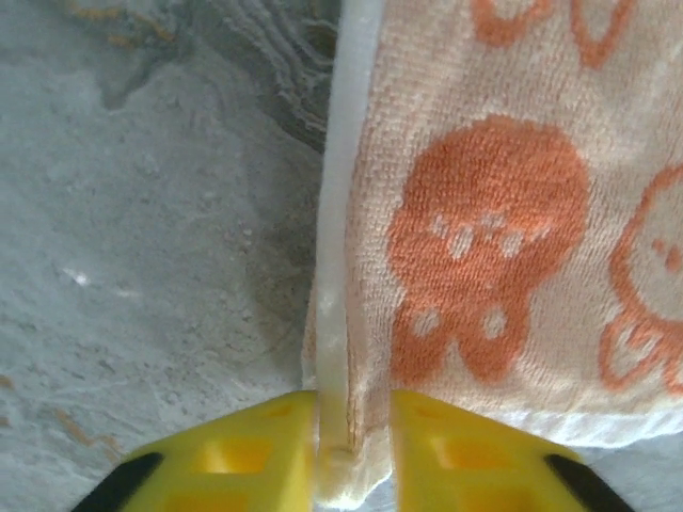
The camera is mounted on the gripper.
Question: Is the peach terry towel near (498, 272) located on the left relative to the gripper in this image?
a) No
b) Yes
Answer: a

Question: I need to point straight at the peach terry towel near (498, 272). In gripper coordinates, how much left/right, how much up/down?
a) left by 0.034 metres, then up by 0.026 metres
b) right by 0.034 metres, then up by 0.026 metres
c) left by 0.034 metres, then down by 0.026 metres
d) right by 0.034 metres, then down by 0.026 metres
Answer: b

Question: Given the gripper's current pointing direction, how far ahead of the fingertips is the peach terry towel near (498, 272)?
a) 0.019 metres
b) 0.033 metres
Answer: a

